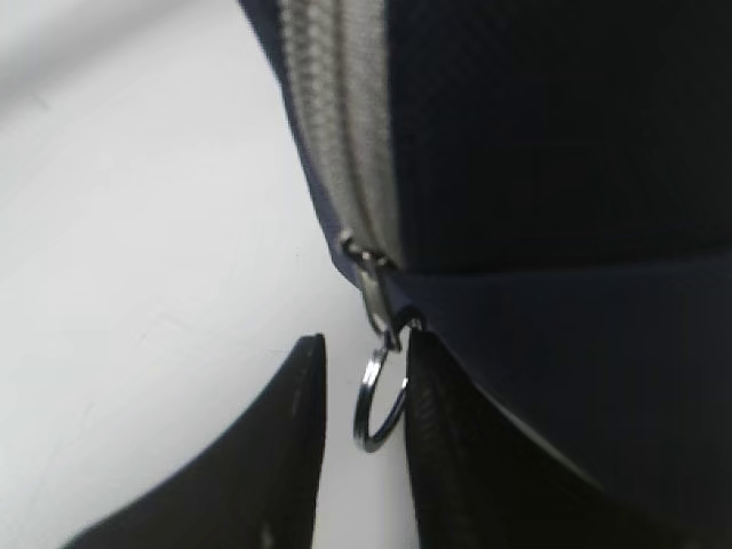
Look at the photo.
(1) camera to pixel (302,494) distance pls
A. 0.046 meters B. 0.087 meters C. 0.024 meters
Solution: B
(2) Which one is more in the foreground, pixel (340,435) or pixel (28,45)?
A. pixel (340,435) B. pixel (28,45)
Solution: A
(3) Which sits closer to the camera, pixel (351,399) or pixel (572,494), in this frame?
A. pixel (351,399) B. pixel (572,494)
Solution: B
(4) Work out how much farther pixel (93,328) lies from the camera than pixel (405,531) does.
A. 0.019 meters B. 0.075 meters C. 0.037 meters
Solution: B
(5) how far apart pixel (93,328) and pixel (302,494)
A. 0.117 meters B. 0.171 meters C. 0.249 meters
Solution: B
